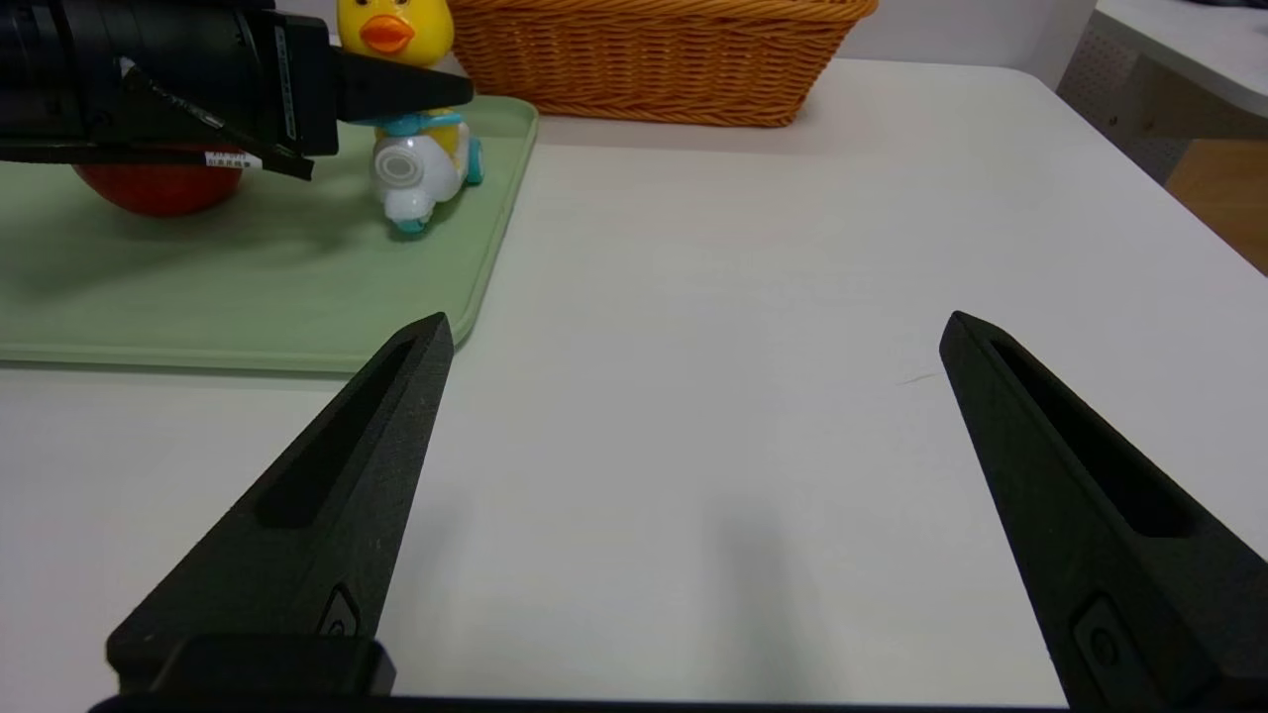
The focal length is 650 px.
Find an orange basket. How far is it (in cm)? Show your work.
Location: (654, 60)
Edges: (462, 62), (827, 62)
Apparent size = 827 − 462 = 365 px
Actual size ≈ 23.7 cm
Distance from the camera = focal length × actual size / apparent size = 650 × 23.7 / 365 = 42.2 cm
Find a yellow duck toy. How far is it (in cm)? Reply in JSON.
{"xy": [429, 152], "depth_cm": 31.1}
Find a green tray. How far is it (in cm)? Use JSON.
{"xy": [270, 283], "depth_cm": 29.9}
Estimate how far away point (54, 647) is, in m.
0.179
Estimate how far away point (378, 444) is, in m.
0.087
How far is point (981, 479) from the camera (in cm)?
23.1
